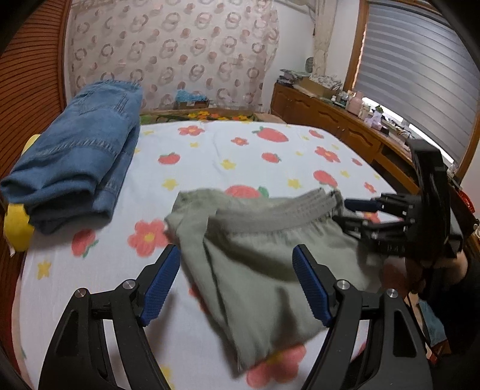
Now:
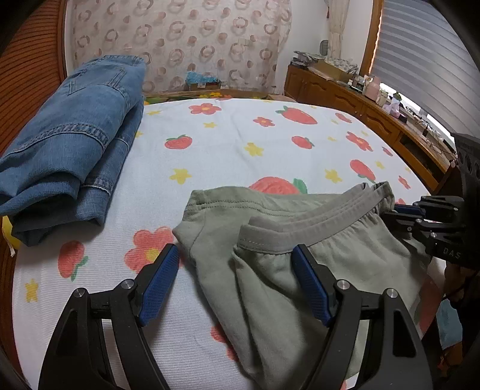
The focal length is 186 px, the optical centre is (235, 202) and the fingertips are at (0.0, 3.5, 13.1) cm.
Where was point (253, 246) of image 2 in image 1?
[220, 230]
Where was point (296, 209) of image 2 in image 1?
[257, 208]
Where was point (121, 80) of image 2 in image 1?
[125, 105]
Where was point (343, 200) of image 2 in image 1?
[299, 202]
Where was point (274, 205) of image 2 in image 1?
[239, 204]
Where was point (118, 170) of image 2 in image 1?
[123, 177]
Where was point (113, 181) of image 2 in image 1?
[119, 185]
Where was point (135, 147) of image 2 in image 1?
[134, 160]
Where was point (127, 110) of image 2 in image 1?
[129, 130]
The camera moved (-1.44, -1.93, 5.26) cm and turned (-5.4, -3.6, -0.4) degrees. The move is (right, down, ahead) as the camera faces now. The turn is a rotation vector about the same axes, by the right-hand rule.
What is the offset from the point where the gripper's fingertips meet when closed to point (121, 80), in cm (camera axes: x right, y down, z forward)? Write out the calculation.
In image 1: (125, 105)
Lens distortion: too large to triangulate
Depth by eye ~ 14.7 cm
Right of the camera ~ -13.0 cm
Down from the camera ~ -13.9 cm
From the fingertips = (right, down, depth) - fingertips = (-13.0, -13.9, 14.7) - (0.0, 3.5, 13.1) = (-13.0, -17.4, 1.6) cm
Between the fingers? no
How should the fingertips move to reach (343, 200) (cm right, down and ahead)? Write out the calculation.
In image 1: (299, 202)
Lens distortion: too large to triangulate
Depth by eye ~ 14.2 cm
Right of the camera ~ 9.3 cm
Down from the camera ~ -0.1 cm
From the fingertips = (right, down, depth) - fingertips = (9.3, -0.1, 14.2) - (0.0, 3.5, 13.1) = (9.3, -3.6, 1.1) cm
Between the fingers? no
